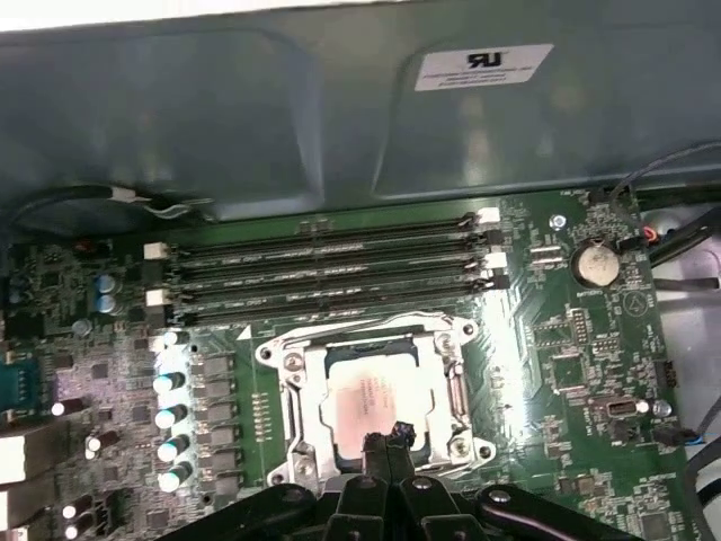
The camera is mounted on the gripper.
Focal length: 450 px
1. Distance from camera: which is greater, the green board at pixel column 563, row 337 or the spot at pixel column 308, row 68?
The green board at pixel column 563, row 337 is more distant.
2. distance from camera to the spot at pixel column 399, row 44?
0.096 m or so.
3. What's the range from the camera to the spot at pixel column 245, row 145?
The spot at pixel column 245, row 145 sits about 0.139 m away.
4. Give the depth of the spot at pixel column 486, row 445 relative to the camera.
Depth: 0.204 m.
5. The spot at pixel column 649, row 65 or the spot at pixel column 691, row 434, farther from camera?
The spot at pixel column 691, row 434 sits farther back.
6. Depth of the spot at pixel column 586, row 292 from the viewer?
It's 0.216 m away.
